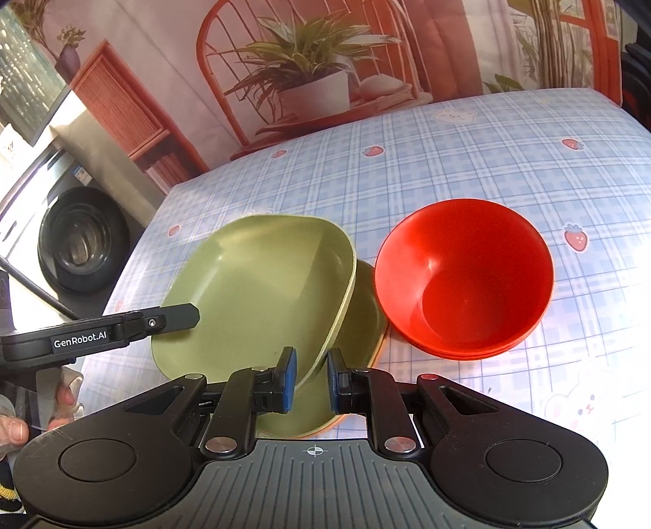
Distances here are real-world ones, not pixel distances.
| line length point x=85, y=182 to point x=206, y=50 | 1.068 m. |
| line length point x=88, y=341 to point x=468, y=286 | 0.253 m. |
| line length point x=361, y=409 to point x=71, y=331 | 0.151 m. |
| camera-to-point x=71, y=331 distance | 0.126 m. |
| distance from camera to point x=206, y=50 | 0.427 m. |
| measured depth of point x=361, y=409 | 0.088 m. |
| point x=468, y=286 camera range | 0.205 m. |
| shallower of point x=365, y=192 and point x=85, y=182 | Point x=365, y=192. |
